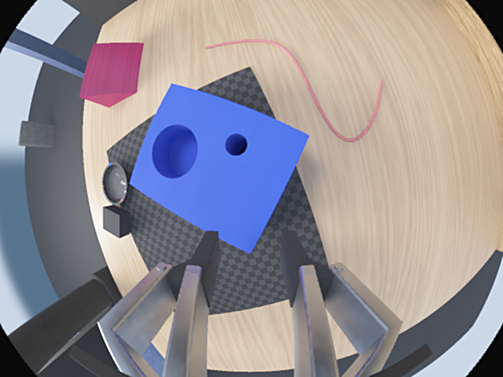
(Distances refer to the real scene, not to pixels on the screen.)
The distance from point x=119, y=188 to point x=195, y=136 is 19.0 centimetres.
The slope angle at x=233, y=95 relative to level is 0 degrees.
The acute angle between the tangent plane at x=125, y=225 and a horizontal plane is 90 degrees.
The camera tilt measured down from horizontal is 83 degrees.
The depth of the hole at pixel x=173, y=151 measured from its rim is 3.2 centimetres.
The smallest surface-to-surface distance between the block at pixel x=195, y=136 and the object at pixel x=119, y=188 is 6.3 centimetres.
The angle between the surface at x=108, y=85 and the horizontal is 44 degrees.
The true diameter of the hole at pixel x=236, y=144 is 1.9 centimetres.
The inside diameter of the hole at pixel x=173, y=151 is 4.9 centimetres.
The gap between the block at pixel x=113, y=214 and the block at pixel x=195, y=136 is 8.5 centimetres.
